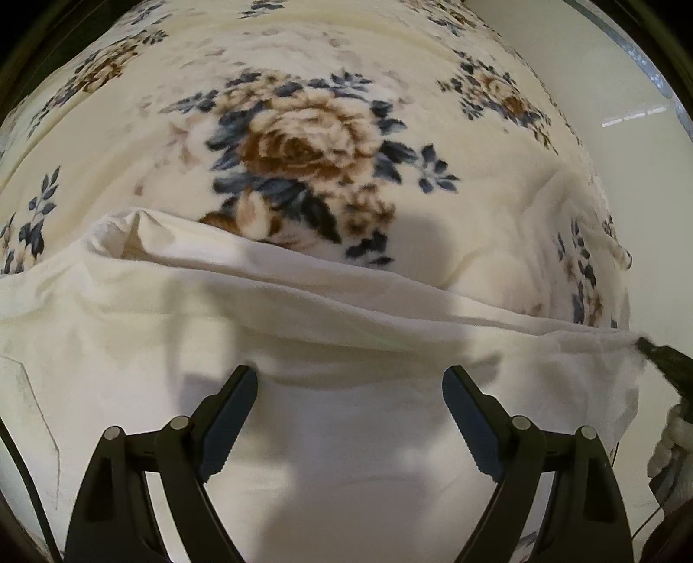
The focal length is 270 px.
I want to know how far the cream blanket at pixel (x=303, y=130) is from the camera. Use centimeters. I'd say 17.7 cm.
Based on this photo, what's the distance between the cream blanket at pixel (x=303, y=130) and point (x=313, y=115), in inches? Straight line: 0.8 in.
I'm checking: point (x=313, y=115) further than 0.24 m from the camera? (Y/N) N.
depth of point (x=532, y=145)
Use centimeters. 25.9 cm or so.
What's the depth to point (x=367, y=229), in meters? Estimated at 0.174 m.
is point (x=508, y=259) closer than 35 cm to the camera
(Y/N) Y.
